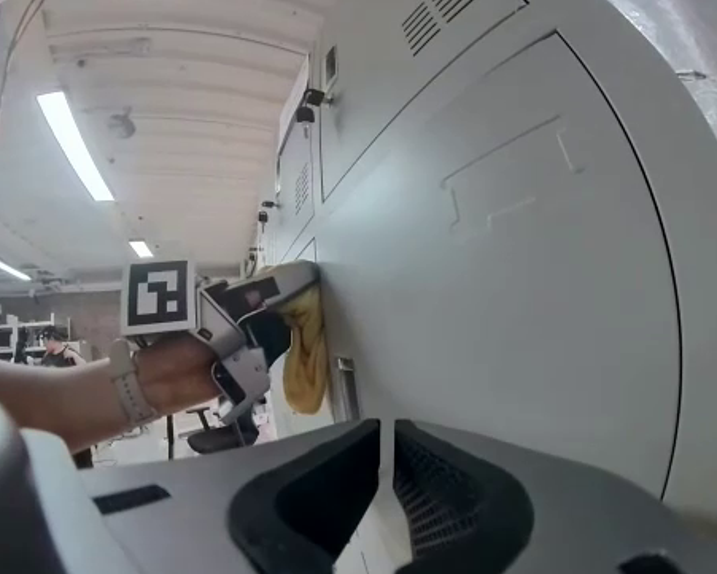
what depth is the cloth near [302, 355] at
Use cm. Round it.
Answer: About 27 centimetres.
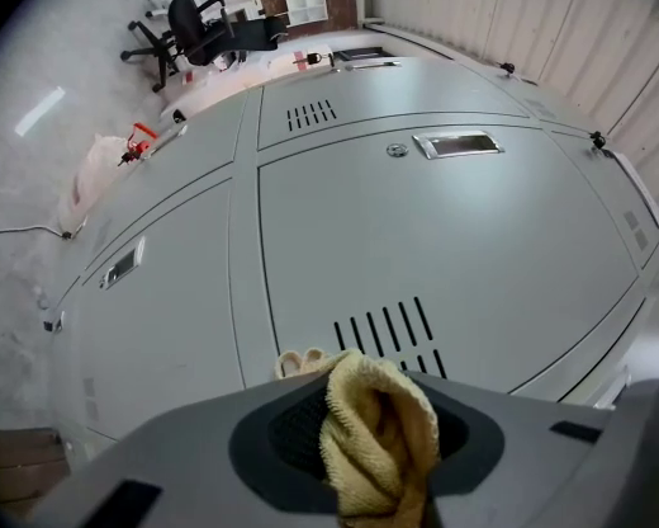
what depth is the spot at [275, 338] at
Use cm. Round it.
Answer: About 12 centimetres.
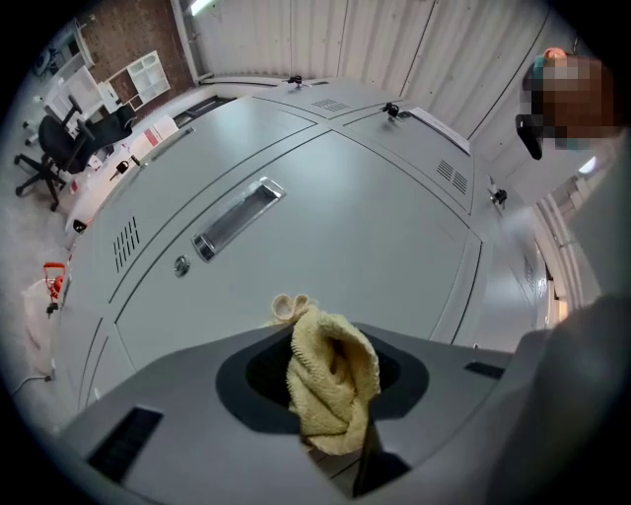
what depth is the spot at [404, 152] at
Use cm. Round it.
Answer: About 20 centimetres.
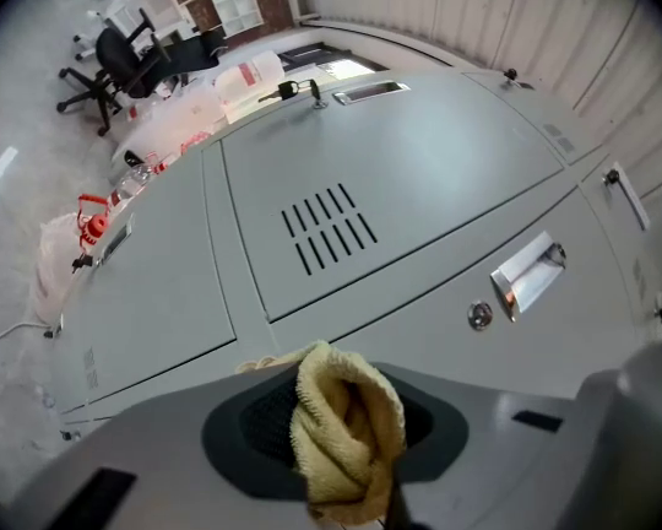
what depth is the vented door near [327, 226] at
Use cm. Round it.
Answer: About 15 centimetres.
